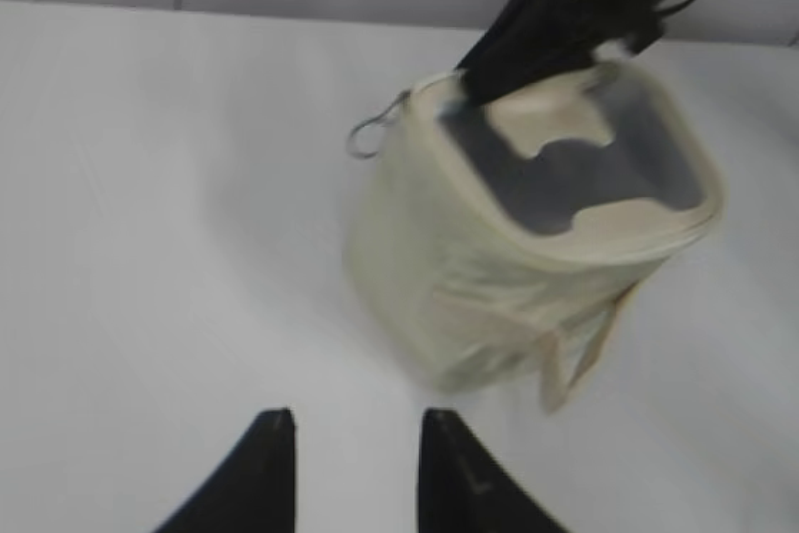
If we only count the gripper's forward direction, how far is the bag seen at [513, 262] from the fingertips? Report lengths in centimeters. A rough figure will do. Spell it out.
=> nineteen centimetres
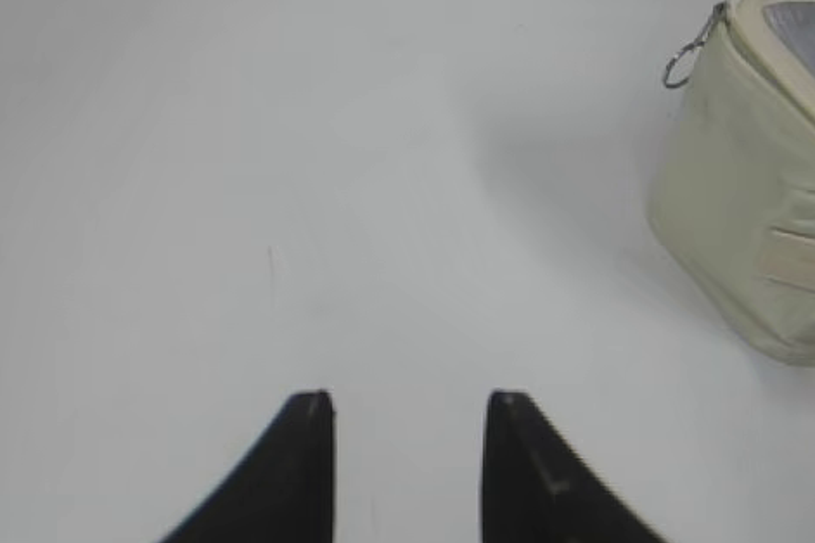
If we only count the gripper's forward direction, how far is the bag seen at [805, 194] from the fingertips? Report lengths in centimeters. A rough figure will do. Spell it out.
=> twenty-three centimetres
